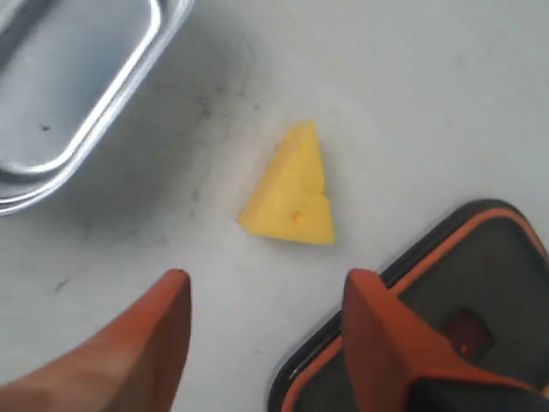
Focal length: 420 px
**How far back from the lens is the point at (x=366, y=168)? Round it.**
10 inches

**What's the range from the camera to the point at (x=87, y=172)? Round it.**
9 inches

**At what distance from the camera does the point at (x=317, y=358) appear? Round it.**
10 inches

**distance from camera to the point at (x=541, y=142)? Round it.**
12 inches

